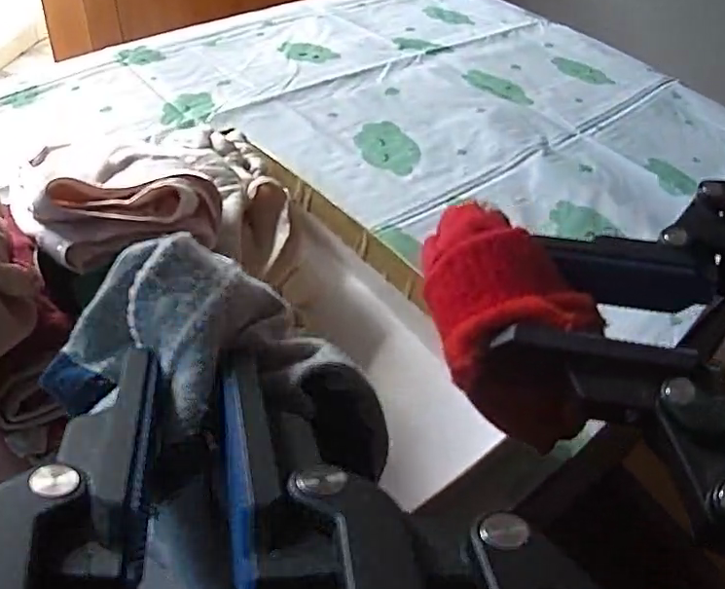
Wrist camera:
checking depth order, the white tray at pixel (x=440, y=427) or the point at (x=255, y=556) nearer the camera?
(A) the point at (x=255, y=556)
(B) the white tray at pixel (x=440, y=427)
(A) the point at (x=255, y=556)
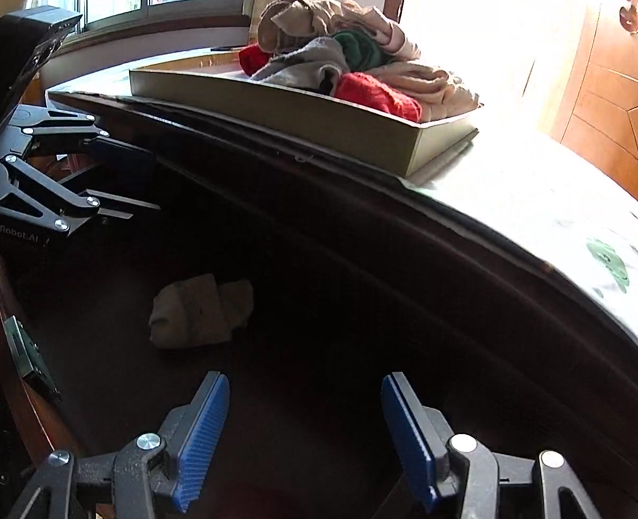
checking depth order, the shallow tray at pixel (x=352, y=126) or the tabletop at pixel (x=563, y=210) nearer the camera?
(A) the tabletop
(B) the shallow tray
(B) the shallow tray
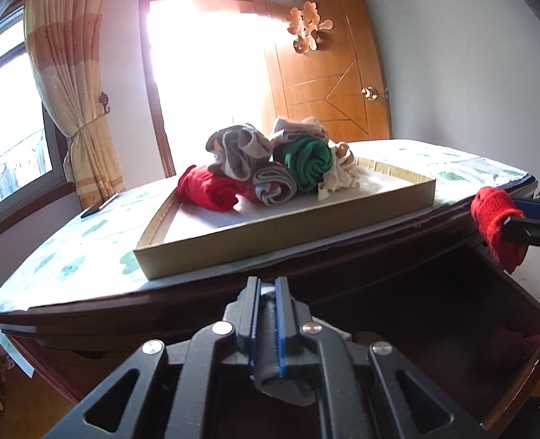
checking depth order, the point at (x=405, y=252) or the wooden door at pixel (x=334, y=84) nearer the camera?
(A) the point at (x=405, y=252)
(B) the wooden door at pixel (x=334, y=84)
(A) the point at (x=405, y=252)
